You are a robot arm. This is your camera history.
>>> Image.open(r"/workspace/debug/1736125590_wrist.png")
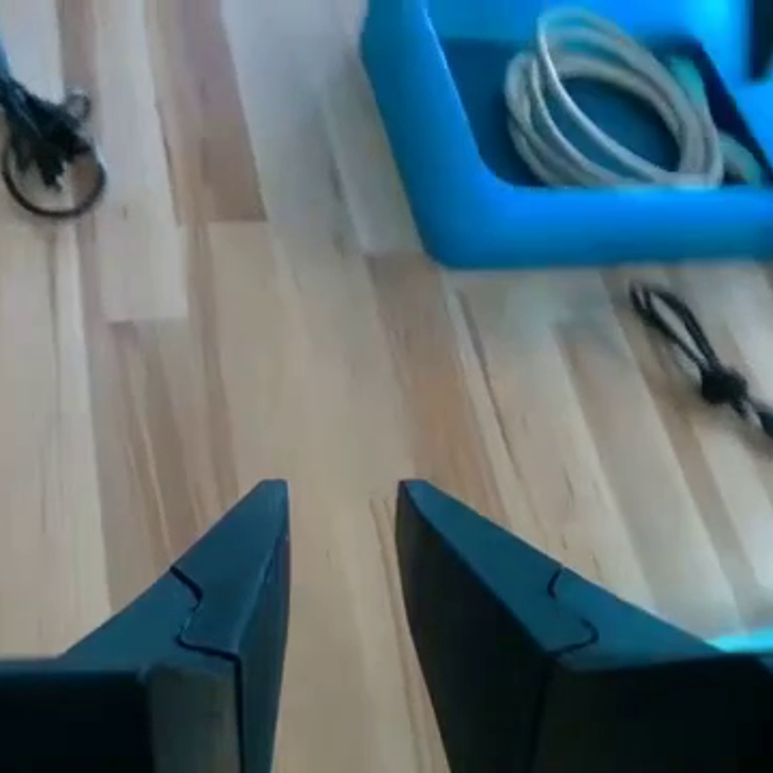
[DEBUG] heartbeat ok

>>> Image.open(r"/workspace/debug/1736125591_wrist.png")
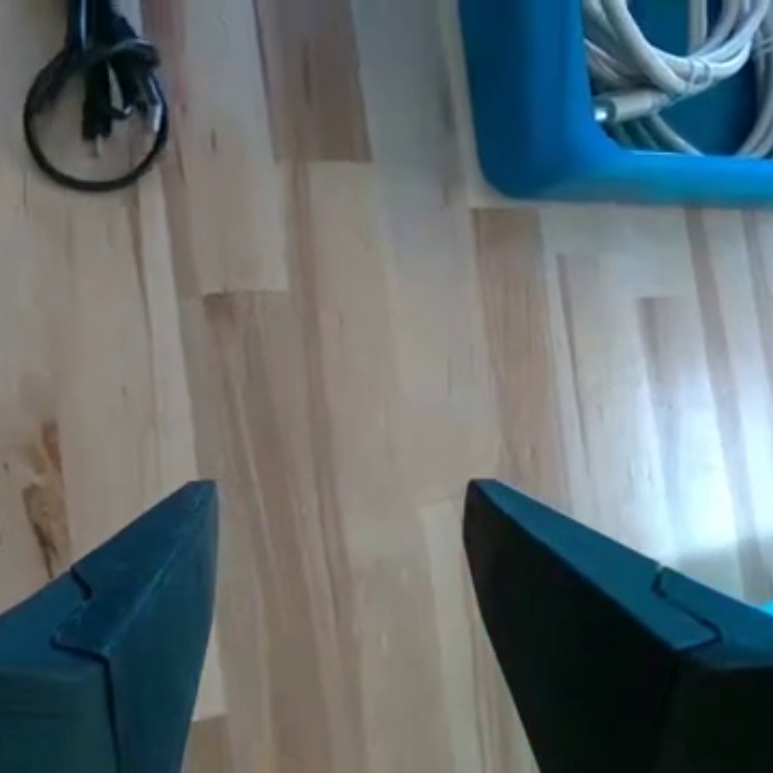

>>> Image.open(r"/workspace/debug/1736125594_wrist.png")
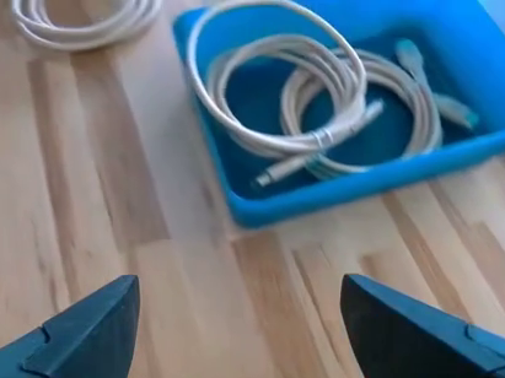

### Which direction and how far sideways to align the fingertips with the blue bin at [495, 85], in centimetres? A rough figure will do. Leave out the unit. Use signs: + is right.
+23

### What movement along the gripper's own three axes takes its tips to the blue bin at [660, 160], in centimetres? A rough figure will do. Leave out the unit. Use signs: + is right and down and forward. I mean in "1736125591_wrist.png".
+13, -4, +17

